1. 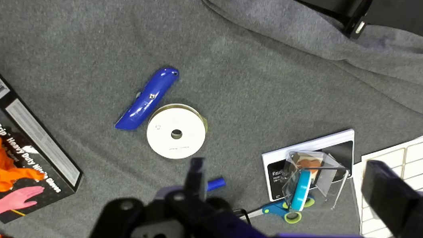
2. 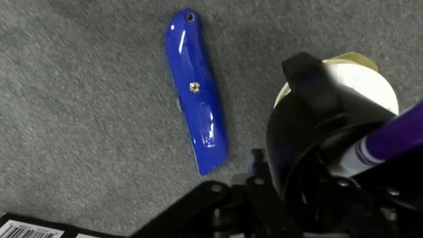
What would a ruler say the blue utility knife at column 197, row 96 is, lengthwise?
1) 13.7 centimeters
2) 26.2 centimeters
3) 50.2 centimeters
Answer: 1) 13.7 centimeters
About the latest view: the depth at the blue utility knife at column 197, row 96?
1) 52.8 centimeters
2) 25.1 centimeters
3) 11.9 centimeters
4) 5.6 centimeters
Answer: 2) 25.1 centimeters
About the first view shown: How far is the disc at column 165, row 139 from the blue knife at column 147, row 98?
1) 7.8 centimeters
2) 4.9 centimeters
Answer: 1) 7.8 centimeters
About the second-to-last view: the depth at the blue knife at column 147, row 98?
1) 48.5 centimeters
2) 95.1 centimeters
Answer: 1) 48.5 centimeters
